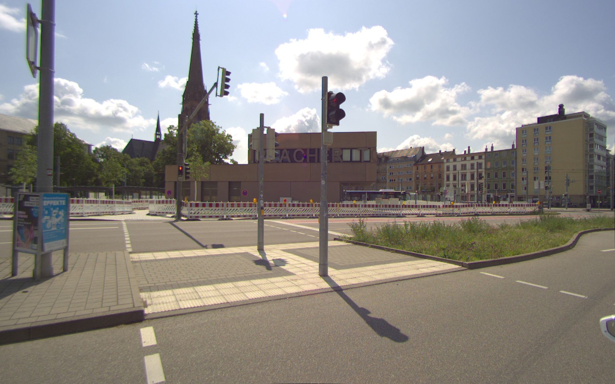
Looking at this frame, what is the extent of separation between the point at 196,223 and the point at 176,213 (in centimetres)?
567

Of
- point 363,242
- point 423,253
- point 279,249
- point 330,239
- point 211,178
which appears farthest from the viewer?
point 211,178

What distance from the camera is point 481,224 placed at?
478 inches

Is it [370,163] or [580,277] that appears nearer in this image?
[580,277]

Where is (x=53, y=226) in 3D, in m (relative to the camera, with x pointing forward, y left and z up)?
(5.01, 4.08, -0.49)

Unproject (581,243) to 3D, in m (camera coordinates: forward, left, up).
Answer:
(10.20, -8.78, -1.53)

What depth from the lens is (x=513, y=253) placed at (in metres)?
7.58

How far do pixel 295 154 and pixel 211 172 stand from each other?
29.4 feet

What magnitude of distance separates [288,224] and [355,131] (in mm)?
18136

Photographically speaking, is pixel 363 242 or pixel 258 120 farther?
pixel 363 242

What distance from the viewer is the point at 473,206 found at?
31065 mm

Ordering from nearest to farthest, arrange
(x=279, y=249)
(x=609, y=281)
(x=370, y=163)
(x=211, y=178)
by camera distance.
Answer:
(x=609, y=281) → (x=279, y=249) → (x=370, y=163) → (x=211, y=178)

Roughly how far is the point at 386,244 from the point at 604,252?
5.86m

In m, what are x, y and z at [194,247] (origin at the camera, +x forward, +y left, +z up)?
(8.60, 3.14, -1.40)

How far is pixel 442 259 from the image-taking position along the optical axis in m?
7.07

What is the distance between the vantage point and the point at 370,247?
28.8ft

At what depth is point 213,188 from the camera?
108 feet

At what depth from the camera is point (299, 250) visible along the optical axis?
8.05 metres

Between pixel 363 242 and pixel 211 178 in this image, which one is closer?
pixel 363 242

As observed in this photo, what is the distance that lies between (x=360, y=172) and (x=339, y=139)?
3.72 metres

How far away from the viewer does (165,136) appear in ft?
261

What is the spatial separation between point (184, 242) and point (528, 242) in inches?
386

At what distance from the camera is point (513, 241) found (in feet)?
30.7
